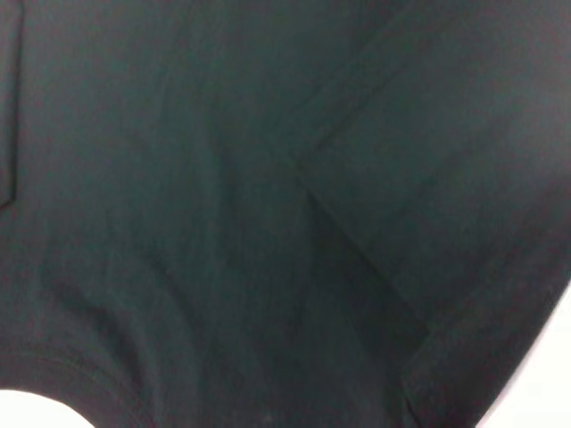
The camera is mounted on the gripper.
In this image, the depth of pixel (x=285, y=208) is roughly 10 inches.
In this image, the depth of pixel (x=49, y=197) is roughly 14 inches.
In this image, the depth of pixel (x=27, y=340) is roughly 13 inches.
In this image, the depth of pixel (x=249, y=318) is roughly 10 inches.
In this image, the depth of pixel (x=467, y=168) is roughly 9 inches.
In this image, the depth of pixel (x=447, y=48) is roughly 9 inches.
Measured point to point, pixel (x=447, y=48) and pixel (x=285, y=208) are 4 inches apart.
Looking through the camera, pixel (x=536, y=122) is about 8 inches away.
